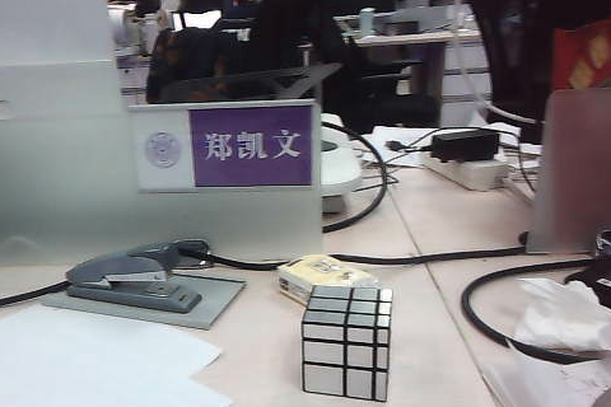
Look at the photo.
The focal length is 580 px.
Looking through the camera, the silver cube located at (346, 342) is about 15.1in away.
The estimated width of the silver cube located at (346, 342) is 2.3in.
